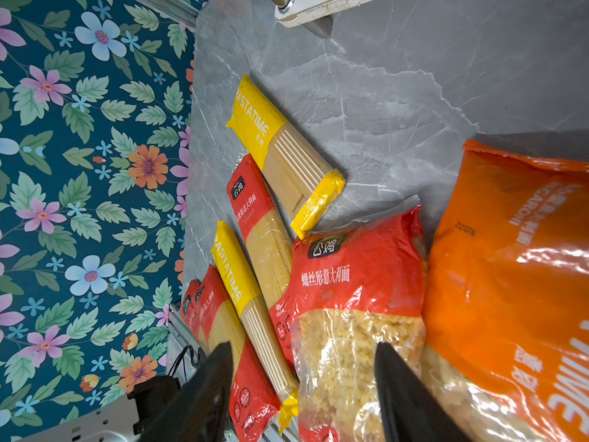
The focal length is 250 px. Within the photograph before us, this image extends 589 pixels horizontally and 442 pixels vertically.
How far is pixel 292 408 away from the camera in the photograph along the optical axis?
31.3cm

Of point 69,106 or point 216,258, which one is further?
point 69,106

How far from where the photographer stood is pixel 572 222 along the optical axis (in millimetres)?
126

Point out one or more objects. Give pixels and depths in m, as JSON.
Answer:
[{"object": "orange bag", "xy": [550, 260], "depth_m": 0.129}]

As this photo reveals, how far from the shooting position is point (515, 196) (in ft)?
0.489

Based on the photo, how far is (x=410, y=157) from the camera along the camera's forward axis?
9.37 inches

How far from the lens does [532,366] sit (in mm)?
133

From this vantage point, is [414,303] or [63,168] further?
[63,168]

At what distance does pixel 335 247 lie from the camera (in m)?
0.234

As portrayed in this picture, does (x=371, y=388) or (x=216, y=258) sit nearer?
(x=371, y=388)

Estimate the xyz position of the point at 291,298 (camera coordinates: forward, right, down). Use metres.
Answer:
(0.285, -0.003, 0.082)

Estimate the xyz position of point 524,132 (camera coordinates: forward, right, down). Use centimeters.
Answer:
(17.9, 16.9, -6.1)

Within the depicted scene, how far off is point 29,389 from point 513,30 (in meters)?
0.937

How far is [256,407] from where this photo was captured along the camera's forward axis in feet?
1.058

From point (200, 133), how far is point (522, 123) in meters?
0.582

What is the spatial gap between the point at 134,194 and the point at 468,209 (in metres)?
0.703

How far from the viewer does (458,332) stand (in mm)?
170

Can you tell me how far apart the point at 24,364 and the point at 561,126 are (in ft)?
2.936
